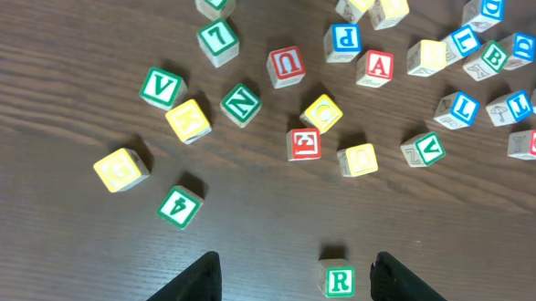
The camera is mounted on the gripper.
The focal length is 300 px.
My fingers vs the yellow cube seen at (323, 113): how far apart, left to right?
right: 3.0 cm

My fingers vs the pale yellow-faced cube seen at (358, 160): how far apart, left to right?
right: 6.6 cm

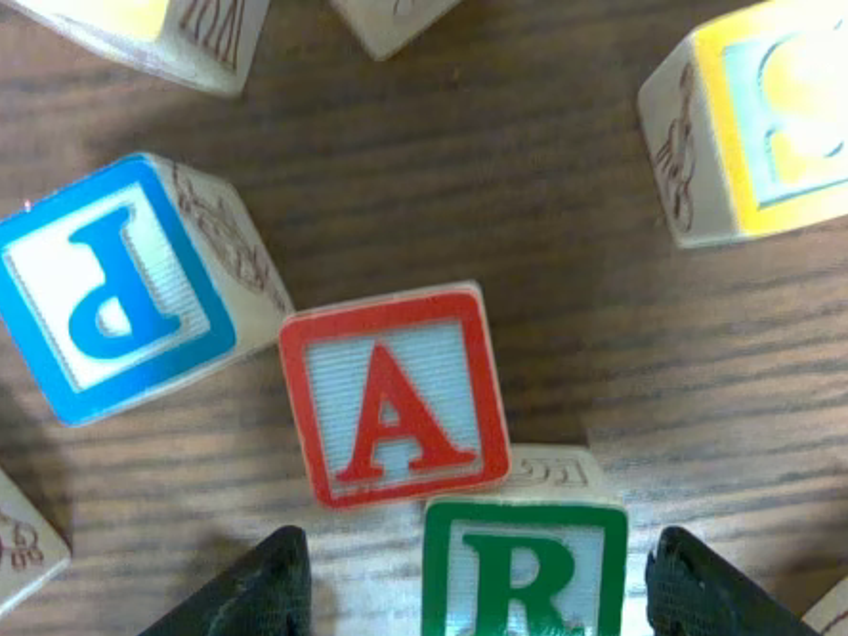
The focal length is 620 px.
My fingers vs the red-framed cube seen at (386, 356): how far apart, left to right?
left: 1.1 cm

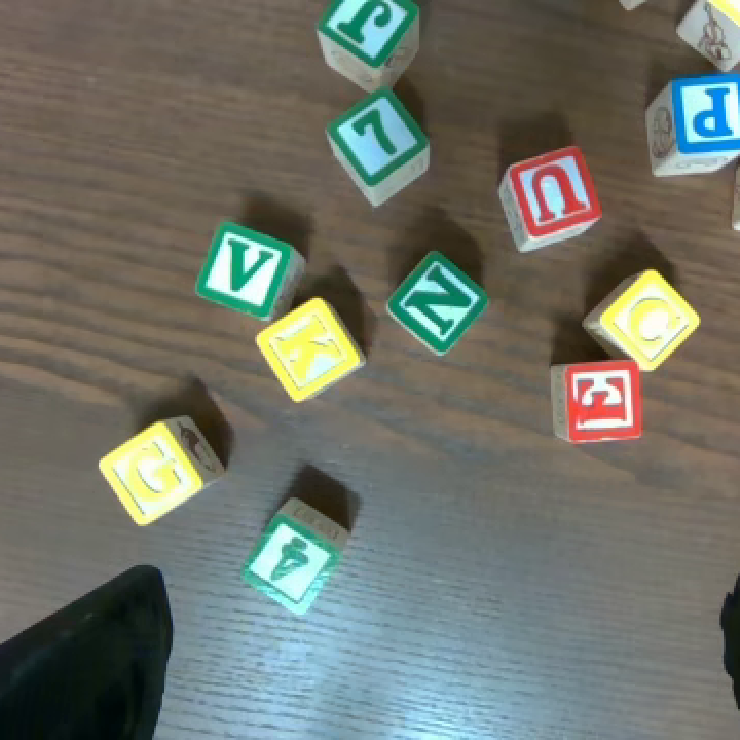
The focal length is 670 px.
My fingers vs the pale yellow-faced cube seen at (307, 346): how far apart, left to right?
left: 5.1 cm

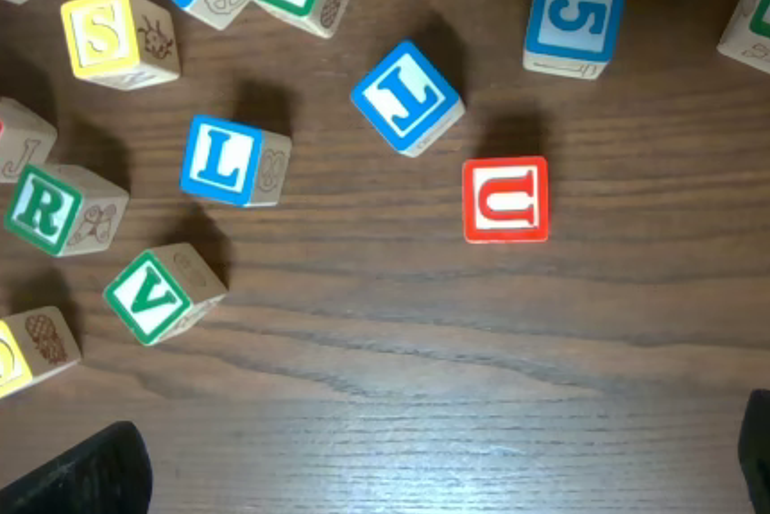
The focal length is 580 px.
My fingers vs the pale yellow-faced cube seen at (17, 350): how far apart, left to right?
left: 17.5 cm

